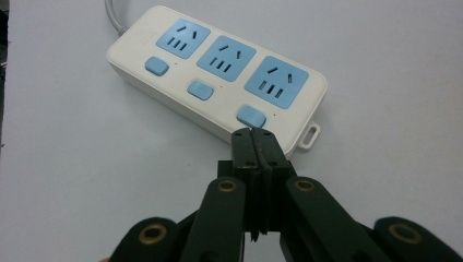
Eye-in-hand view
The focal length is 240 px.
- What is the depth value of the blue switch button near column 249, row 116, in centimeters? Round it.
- about 15cm
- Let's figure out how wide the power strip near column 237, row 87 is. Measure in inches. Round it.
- about 3in
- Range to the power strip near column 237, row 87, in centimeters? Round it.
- about 16cm
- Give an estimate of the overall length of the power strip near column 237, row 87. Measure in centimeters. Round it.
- about 17cm
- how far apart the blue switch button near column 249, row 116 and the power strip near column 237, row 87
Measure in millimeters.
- about 24mm
